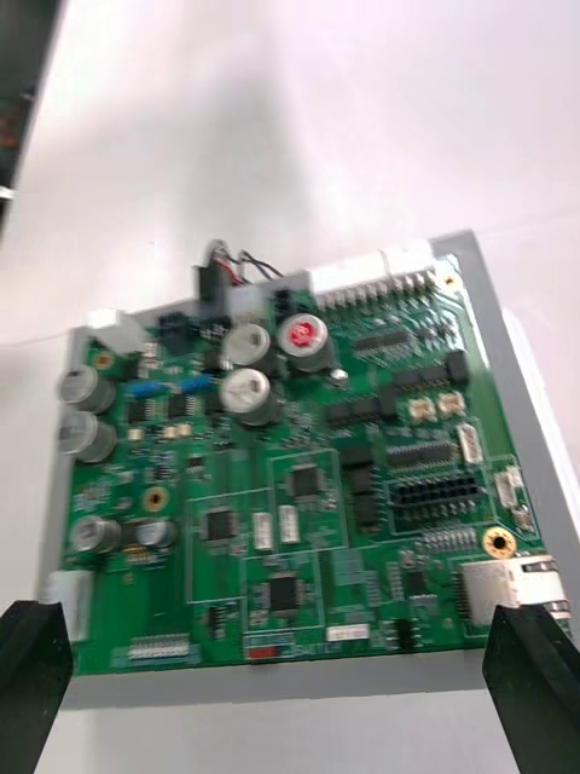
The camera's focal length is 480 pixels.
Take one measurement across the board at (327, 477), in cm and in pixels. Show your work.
Actual size ~ 16.9 cm
Edge pixels: (67, 515), (513, 450)
Apparent size = sqrt((513 - 67)**2 + (515 - 450)**2) = 451 px
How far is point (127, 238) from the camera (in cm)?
47.7
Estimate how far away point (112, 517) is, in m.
0.185
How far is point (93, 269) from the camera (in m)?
0.471
